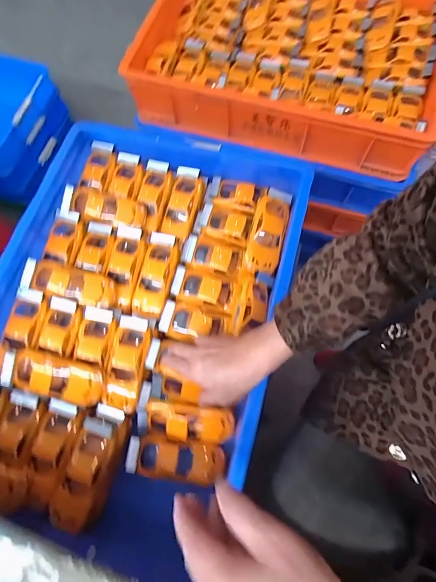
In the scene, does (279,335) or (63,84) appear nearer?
(279,335)

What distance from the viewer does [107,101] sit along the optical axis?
1.637 m

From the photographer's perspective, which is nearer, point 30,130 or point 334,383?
point 334,383

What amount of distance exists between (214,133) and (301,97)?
0.189 meters

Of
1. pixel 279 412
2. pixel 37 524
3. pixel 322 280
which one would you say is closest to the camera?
pixel 322 280

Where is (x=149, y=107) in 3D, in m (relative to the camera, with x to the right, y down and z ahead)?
(-0.144, -0.384, 0.720)

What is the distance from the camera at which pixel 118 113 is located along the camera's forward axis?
1697mm

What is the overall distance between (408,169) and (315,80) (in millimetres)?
261

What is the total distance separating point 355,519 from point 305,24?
2.918 feet

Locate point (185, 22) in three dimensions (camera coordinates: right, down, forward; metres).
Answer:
(-0.070, -0.582, 0.745)

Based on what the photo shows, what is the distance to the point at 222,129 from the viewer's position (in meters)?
0.726

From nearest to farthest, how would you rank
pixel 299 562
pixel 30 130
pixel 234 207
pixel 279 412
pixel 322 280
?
pixel 299 562 → pixel 322 280 → pixel 234 207 → pixel 279 412 → pixel 30 130

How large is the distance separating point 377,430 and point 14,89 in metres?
1.248

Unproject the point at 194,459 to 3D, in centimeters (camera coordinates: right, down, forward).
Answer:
(-3.4, 23.8, 48.4)

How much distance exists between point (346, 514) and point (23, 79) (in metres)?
1.295

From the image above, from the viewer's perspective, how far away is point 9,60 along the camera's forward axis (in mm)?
1015

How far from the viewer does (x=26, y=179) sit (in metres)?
1.085

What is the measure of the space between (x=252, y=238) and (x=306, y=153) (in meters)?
0.293

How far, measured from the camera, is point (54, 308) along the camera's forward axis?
1.650ft

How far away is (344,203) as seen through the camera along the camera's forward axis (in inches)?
30.95

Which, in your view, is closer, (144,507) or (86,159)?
(144,507)

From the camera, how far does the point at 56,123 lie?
1112 millimetres

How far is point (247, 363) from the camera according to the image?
0.387 metres
